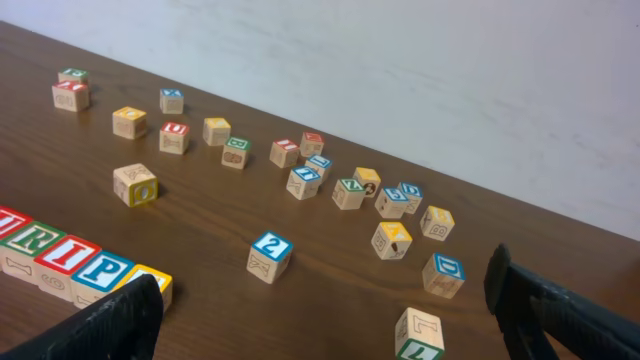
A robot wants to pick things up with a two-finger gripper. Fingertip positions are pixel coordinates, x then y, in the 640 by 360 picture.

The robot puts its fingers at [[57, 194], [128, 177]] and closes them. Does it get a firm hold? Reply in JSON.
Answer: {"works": false, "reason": "slips"}

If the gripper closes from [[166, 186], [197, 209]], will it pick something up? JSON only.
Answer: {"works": false, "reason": "misses"}

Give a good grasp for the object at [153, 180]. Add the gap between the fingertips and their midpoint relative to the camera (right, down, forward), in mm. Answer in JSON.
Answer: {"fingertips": [[103, 203], [161, 182]], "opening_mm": 63, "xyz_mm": [-191, 14, 338]}

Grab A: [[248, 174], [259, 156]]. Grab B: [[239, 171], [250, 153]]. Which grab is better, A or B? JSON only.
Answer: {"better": "B", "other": "slips"}

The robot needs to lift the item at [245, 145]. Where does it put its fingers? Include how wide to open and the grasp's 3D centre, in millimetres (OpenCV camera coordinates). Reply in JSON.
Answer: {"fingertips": [[216, 154], [254, 164]], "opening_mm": 53, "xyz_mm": [-110, -26, 443]}

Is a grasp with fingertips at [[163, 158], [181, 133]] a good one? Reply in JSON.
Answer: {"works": true}

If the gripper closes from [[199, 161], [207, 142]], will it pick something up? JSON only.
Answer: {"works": false, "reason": "misses"}

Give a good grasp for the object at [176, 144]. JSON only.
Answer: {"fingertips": [[154, 141], [195, 149]]}

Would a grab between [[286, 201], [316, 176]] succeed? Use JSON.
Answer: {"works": false, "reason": "blocked"}

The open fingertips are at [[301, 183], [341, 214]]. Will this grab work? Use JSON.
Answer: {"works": false, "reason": "finger_hits_object"}

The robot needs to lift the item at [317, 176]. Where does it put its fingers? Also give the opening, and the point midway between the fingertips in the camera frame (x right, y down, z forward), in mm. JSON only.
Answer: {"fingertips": [[282, 173], [324, 203]], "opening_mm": 75, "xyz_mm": [-19, 13, 430]}

